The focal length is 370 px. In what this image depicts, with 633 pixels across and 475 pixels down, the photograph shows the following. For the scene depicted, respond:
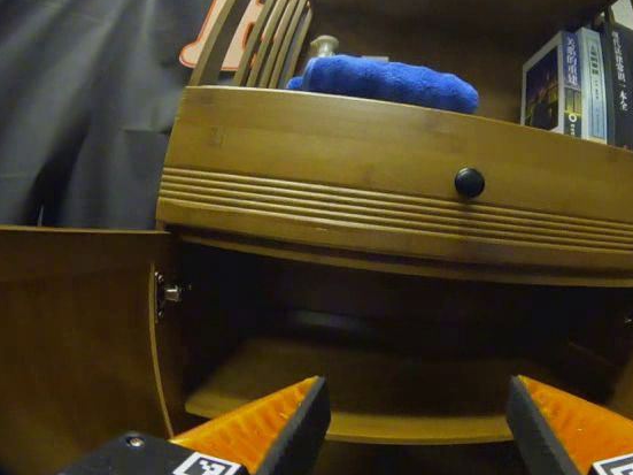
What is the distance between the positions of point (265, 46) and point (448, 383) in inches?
24.42

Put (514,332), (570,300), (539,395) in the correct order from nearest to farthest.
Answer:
(539,395), (570,300), (514,332)

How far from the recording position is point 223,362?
18.79 inches

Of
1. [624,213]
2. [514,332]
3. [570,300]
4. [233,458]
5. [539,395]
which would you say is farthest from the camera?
[514,332]

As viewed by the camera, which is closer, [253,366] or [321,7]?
[253,366]

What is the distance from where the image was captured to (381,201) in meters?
0.282

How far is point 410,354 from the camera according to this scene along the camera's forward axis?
1.832ft

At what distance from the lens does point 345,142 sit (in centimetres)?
28.6

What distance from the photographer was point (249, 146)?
11.78 inches

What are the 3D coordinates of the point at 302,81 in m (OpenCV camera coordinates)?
(-0.022, -0.172, 0.333)

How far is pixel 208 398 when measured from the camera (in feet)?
1.235

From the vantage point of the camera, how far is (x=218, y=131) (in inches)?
11.96

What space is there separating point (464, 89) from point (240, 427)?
0.340 metres

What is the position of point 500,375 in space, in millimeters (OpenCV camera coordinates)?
(252, 238, 454)

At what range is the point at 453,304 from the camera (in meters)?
0.587

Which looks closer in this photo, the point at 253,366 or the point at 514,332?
the point at 253,366

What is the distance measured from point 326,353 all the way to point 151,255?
341 millimetres

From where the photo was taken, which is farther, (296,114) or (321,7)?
(321,7)

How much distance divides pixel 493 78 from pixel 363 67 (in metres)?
0.424

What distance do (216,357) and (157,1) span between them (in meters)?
0.851

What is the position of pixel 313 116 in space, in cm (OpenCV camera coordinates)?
(-0.7, -11.2, 29.0)

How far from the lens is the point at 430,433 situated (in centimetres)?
31.9

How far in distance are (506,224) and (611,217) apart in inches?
4.34
